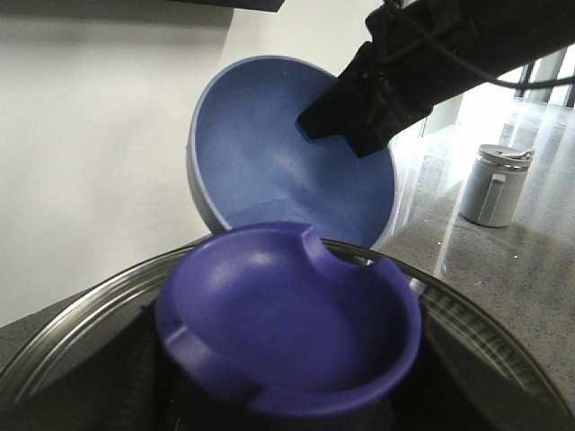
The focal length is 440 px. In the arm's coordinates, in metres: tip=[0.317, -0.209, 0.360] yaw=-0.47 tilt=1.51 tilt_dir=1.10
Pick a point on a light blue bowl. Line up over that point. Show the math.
Light blue bowl: at (270, 153)
Where the gripper would land: (286, 323)
Gap right in the picture ≈ -0.008 m
Gap up in the picture ≈ 0.232 m
Picture right, in the arm's axes = (cos(yaw), sin(yaw)) = (cos(-0.47), sin(-0.47)) = (0.892, -0.453)
Picture up, in the arm's axes = (-sin(yaw), cos(yaw)) = (0.453, 0.892)
Move = gap right × picture right + gap up × picture up = -0.008 × (0.892, -0.453) + 0.232 × (0.453, 0.892) = (0.098, 0.211) m
New position = tip + move = (0.317, -0.209) + (0.098, 0.211) = (0.415, 0.002) m
Distance to move = √(0.098² + 0.211²) = 0.233 m
Lined up before the move (within 0.02 m)? 0.233 ≥ 0.02, so no
